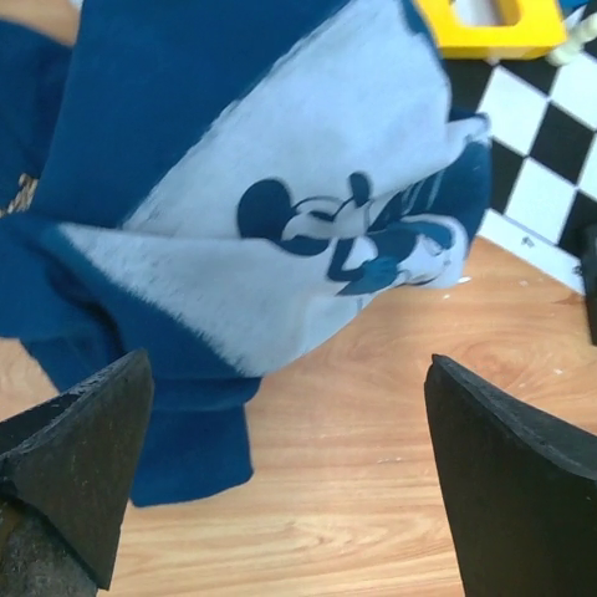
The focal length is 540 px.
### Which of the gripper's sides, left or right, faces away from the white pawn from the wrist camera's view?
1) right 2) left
2)

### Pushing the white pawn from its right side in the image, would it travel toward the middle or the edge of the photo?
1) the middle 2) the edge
1)

